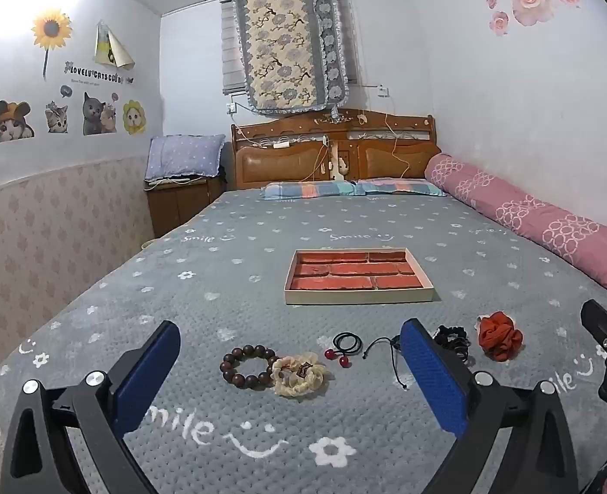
[INFO] larger camera distance pixel (407, 138) or the black scrunchie seen at (453, 339): Pixel (407, 138).
[INFO] orange scrunchie position in the image: (500, 334)
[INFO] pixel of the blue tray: Not found.
[INFO] the wooden nightstand seen at (180, 201) → pixel (449, 126) length: 7.5 ft.
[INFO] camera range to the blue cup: Blue cup not found.
[INFO] depth of pixel (117, 175): 5.1 ft.
[INFO] shallow tray (x, y): (358, 297)
